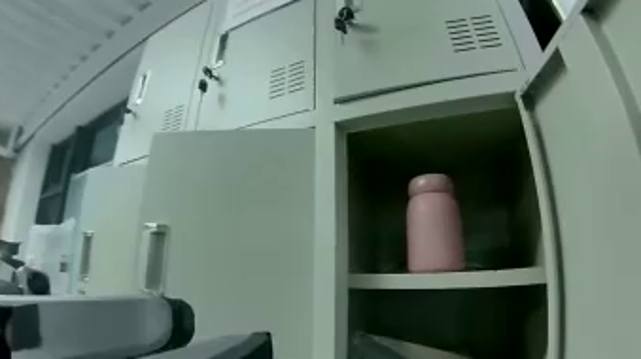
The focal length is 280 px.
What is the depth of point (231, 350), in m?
0.09
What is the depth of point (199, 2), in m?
1.47
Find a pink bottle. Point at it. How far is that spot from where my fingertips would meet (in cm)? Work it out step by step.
Where the fingertips would meet: at (291, 323), depth ≈ 10.7 cm
Pink bottle: at (432, 216), depth ≈ 36.3 cm
Forward = object depth − fingertip depth = 36.3 − 10.7 = 25.6 cm
Right of the fingertips ≈ 17.2 cm
Down from the fingertips ≈ -1.8 cm
Distance = √(forward² + right² + down²) = √(25.6² + 17.2² + (-1.8)²) = 30.9 cm
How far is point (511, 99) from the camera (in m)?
0.31
